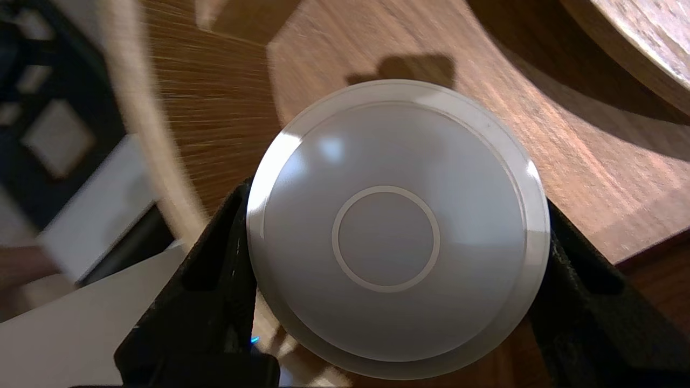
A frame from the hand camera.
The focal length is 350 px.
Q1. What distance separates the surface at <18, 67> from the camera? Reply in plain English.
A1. Along the camera's viewing axis, the surface at <18, 67> is 315 mm out.

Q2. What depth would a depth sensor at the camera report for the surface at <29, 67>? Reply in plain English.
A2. The depth of the surface at <29, 67> is 310 mm.

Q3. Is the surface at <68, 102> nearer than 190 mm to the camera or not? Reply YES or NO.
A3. NO.

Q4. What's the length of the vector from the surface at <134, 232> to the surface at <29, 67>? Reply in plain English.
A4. From the surface at <134, 232> to the surface at <29, 67> it is 184 mm.

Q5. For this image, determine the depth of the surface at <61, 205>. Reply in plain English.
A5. In camera coordinates, the surface at <61, 205> has a depth of 316 mm.

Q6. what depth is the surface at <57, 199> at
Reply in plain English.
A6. The surface at <57, 199> sits 317 mm from the camera.

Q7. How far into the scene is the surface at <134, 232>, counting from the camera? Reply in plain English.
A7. The camera is separated from the surface at <134, 232> by 288 mm.

